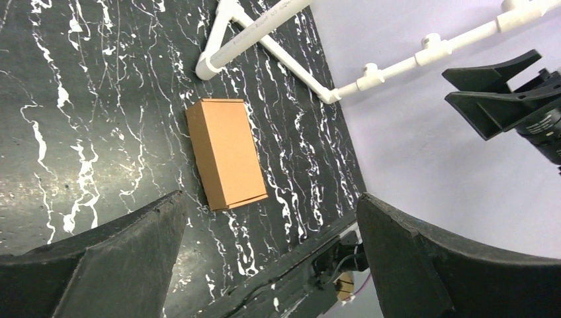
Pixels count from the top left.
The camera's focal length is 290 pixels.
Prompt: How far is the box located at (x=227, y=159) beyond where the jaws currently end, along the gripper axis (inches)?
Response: approximately 8.7 in

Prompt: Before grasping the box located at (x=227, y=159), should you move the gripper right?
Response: no

